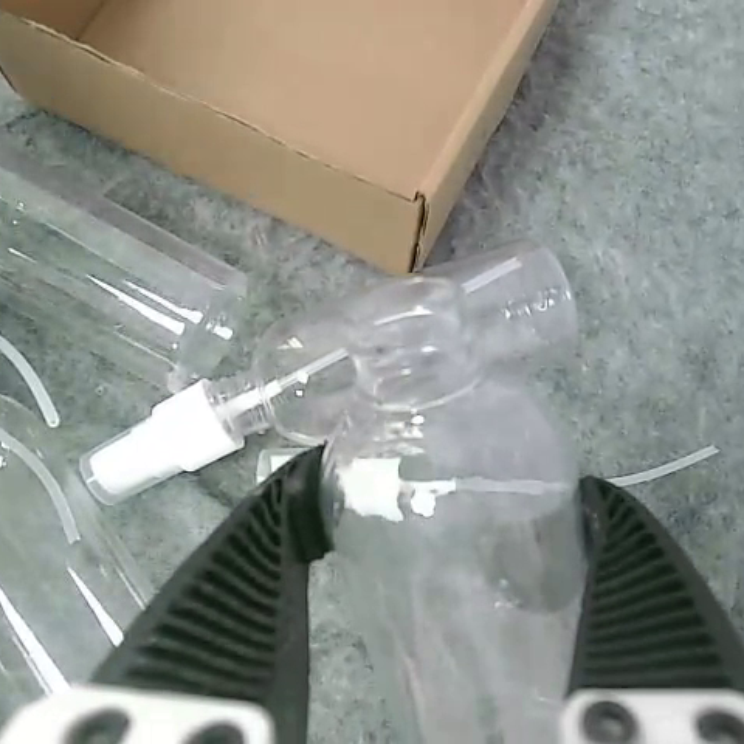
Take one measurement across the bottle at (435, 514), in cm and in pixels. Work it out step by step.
Real size ~ 4.5 cm
Endpoints: (329, 524), (574, 502)
Size in pixels = sqrt((574 - 329)**2 + (524 - 502)**2) = 246 px
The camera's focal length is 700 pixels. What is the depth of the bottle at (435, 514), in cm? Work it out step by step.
Depth = focal length * real size / size in pixels = 700 * 4.5 / 246 = 12.8 cm
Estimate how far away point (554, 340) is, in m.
0.237
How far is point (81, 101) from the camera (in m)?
0.231
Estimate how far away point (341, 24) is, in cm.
27.6
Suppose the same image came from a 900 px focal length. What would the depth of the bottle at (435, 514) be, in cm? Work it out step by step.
Depth = focal length * real size / size in pixels = 900 * 4.5 / 246 = 16.5 cm
